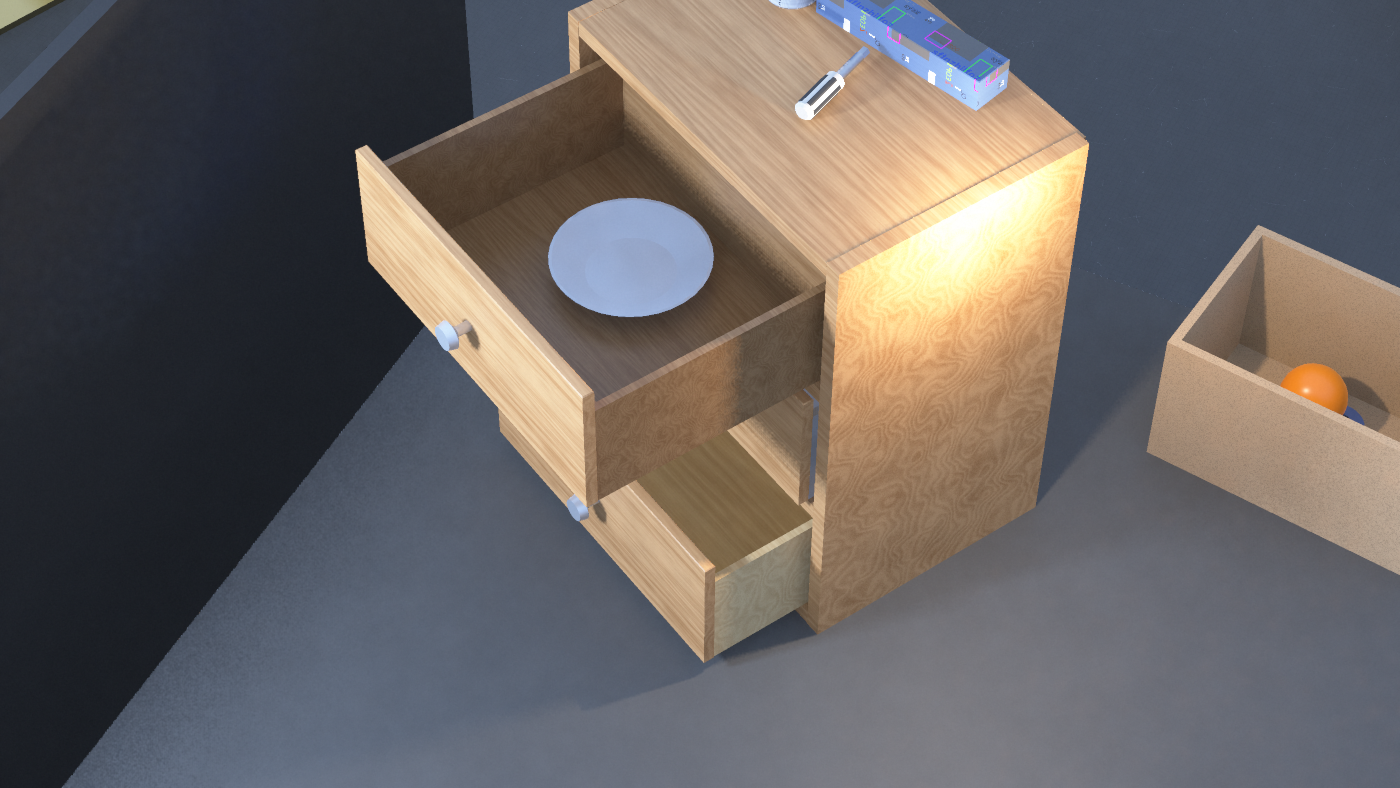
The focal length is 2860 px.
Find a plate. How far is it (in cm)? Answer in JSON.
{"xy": [630, 257], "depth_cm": 267.3}
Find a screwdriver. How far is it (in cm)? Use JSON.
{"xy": [827, 87], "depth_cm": 256.8}
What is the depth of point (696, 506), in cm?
290.7
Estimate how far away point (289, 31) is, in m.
2.989
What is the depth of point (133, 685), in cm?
319.6
